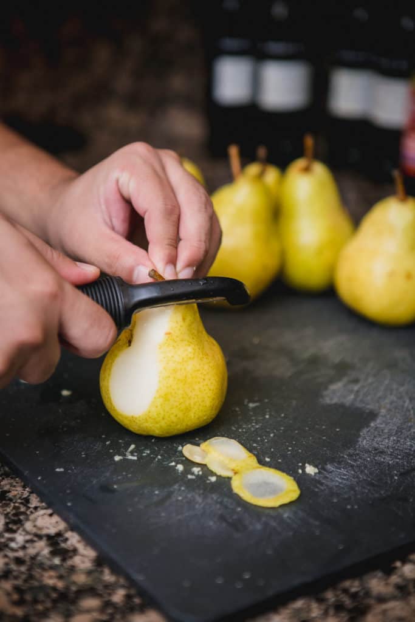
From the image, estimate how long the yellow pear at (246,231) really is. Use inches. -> 4.9 in
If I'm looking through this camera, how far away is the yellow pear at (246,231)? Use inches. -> 34.1 in
